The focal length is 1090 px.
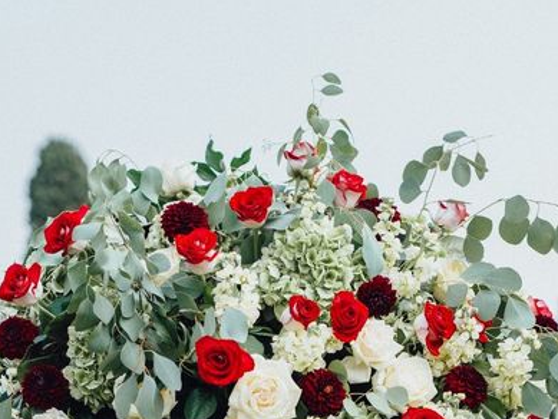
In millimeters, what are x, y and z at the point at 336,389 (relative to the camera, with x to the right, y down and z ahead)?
(88, 276, 1657)

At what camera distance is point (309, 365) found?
166 cm

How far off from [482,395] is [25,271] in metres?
0.79

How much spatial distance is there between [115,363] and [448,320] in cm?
53

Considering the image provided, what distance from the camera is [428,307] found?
1745mm

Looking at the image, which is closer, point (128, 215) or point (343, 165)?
point (128, 215)

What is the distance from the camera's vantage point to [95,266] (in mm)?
1713

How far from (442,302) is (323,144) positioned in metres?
0.40

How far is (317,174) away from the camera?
6.71ft

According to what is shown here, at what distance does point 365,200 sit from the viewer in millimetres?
2023

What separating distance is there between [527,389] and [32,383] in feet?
2.67

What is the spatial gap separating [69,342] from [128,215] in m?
0.24

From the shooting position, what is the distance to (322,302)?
1.73m

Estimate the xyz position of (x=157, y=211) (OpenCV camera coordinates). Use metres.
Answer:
(-0.22, 0.00, 1.97)

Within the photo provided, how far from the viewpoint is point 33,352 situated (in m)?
1.86

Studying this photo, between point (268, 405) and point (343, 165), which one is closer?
point (268, 405)

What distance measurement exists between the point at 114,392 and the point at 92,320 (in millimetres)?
125

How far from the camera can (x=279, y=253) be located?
178cm

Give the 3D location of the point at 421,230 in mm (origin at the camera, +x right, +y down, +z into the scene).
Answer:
(252, 37, 1929)

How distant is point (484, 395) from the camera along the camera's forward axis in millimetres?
1780

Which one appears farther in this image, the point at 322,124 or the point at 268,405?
the point at 322,124
